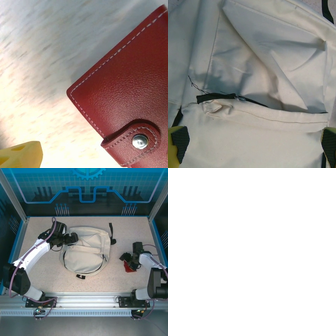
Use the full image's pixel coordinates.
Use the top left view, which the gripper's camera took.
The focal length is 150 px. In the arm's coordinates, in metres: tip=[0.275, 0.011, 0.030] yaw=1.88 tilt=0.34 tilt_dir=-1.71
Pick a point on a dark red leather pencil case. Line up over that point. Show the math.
Dark red leather pencil case: at (151, 84)
Going straight down, the gripper lands at: (107, 142)
Offset right in the picture ≈ 0.024 m
Offset up in the picture ≈ 0.040 m
Picture right, in the arm's axes = (cos(yaw), sin(yaw)) = (cos(1.88), sin(1.88)) = (-0.304, 0.953)
Picture up, in the arm's axes = (-sin(yaw), cos(yaw)) = (-0.953, -0.304)
Move = offset right * picture right + offset up * picture up = 0.024 * (-0.304, 0.953) + 0.040 * (-0.953, -0.304) = (-0.045, 0.011) m
Goal = tip + move = (0.275, 0.011) + (-0.045, 0.011) = (0.230, 0.022) m
Distance to move = sqrt((-0.045)^2 + 0.011^2) = 0.046 m
Lined up to begin with (within 0.02 m)? 0.046 >= 0.02, so no
